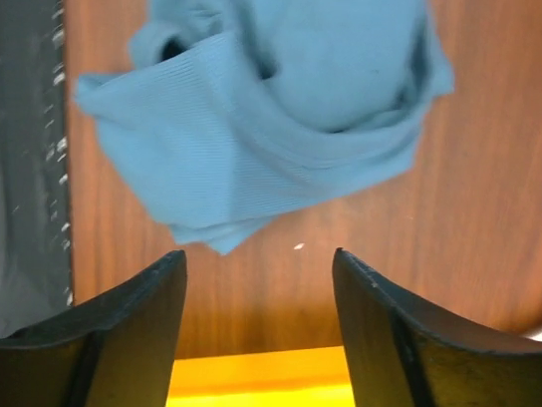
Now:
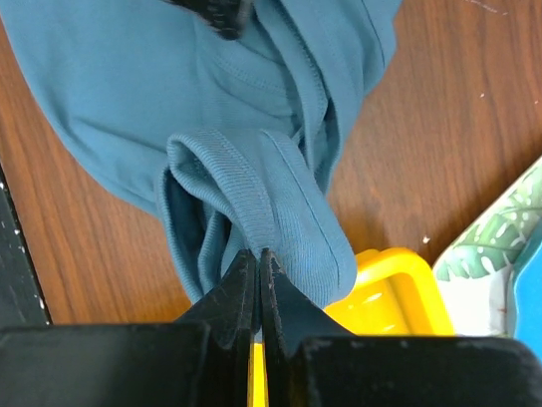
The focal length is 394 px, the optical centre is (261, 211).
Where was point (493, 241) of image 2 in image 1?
hidden
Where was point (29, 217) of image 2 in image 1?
[83, 215]
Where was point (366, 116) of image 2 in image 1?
[440, 223]
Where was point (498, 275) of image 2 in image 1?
hidden
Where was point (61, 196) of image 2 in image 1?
[121, 204]
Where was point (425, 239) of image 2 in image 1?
hidden
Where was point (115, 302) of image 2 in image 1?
hidden
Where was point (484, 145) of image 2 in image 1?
[536, 281]
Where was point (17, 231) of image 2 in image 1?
[67, 225]
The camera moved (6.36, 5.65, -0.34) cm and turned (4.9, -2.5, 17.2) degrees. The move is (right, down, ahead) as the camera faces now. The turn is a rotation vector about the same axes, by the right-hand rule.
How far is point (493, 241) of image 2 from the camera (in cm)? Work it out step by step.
In image 1: hidden, so can't triangulate
Estimated depth ≈ 27.5 cm
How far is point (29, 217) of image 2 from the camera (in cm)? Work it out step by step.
In image 1: (83, 215)
Lens distortion: small
Without the rotation = (83, 215) rotated by (-4.9, 2.5, -17.2) degrees = (115, 298)
Parallax in x = 115 - 29 = 86 px
Pixels from centre = 115 - 261 = -146 px
Depth = (focal length * move right - pixels from centre * move ahead) / parallax = (394 * 6.36 - (-146) * (-0.34)) / 86 = (2505.84 - 49.64) / 86 = 2456.2 / 86 = 28.6 cm
